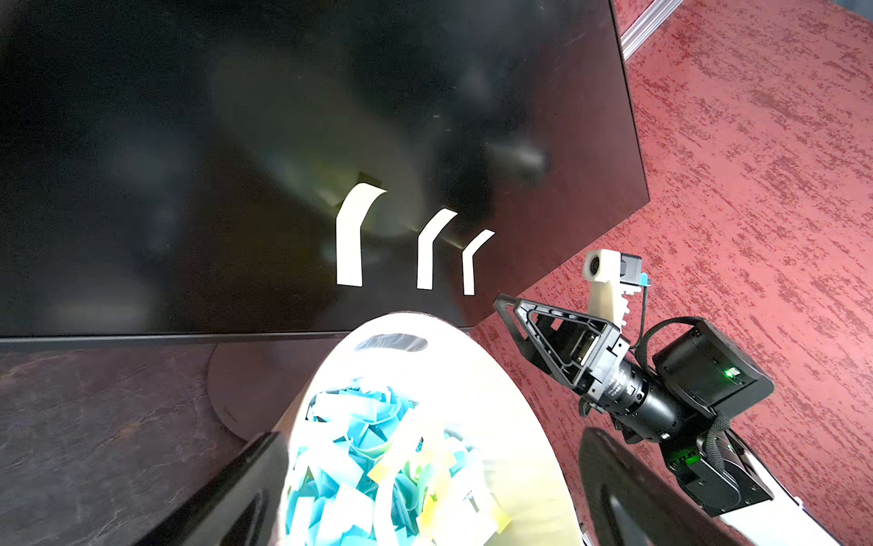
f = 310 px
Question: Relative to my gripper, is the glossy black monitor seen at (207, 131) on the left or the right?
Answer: Left.

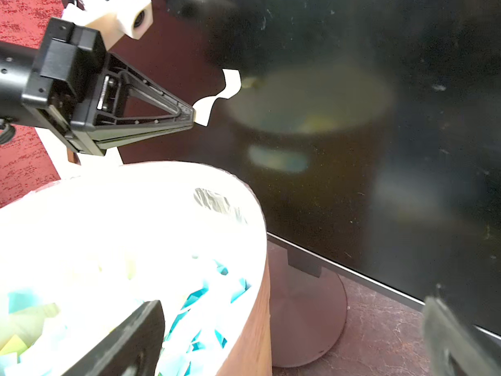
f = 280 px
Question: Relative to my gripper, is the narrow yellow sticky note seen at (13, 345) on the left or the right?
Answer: Left.

